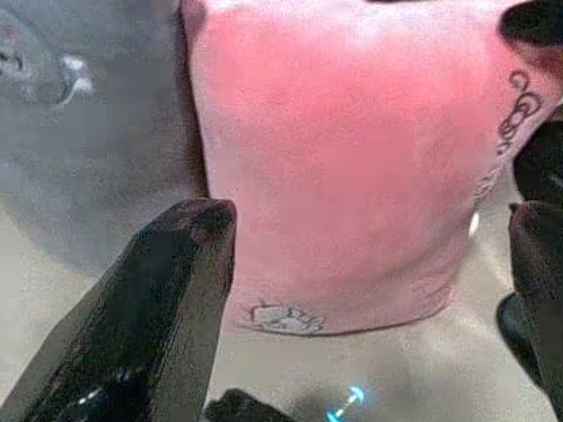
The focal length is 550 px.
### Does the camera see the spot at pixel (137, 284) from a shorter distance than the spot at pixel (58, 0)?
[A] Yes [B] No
A

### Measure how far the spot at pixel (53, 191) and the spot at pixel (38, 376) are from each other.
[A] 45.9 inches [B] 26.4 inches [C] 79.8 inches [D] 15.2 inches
D

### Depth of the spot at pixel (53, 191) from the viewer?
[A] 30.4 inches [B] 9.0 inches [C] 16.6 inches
C

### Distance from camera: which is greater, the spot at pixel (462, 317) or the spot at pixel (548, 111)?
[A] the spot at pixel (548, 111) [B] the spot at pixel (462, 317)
B

